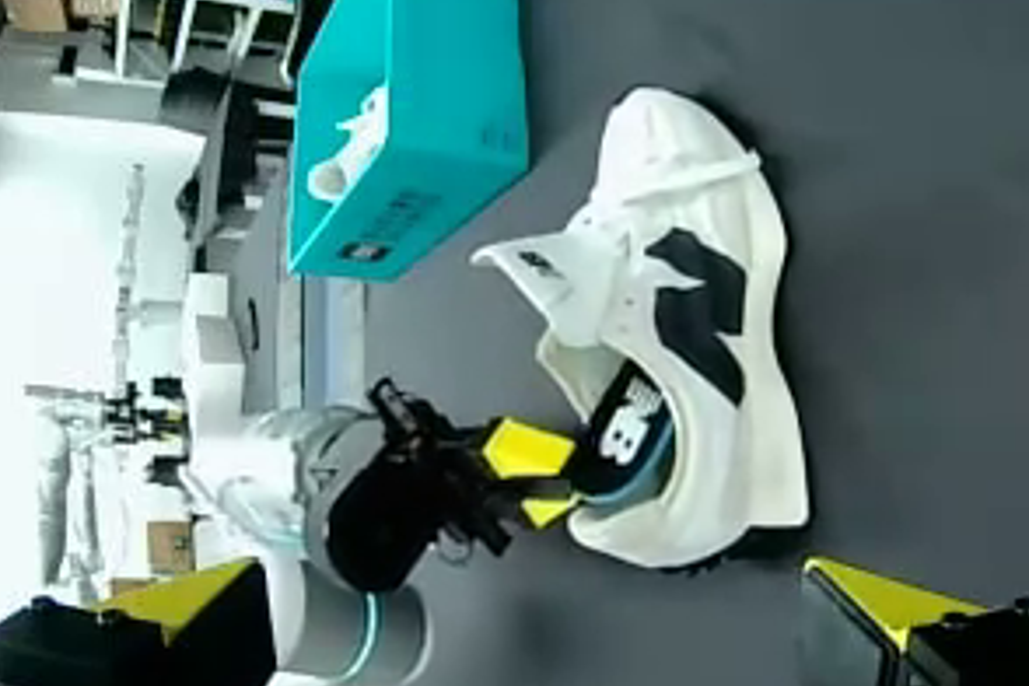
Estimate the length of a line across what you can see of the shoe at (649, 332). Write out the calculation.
Real size ~ 13.4 cm
Endpoints: (548, 368), (776, 288)
Apparent size = sqrt((776 - 548)**2 + (368 - 288)**2) = 242 px
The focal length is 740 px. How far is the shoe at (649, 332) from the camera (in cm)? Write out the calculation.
Depth = focal length * real size / apparent size = 740 * 13.4 / 242 = 41.0 cm
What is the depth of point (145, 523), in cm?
398.6
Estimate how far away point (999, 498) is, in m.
0.28
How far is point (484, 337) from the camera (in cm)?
71.6
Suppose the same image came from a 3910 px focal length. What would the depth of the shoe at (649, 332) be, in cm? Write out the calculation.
Depth = focal length * real size / apparent size = 3910 * 13.4 / 242 = 216.5 cm
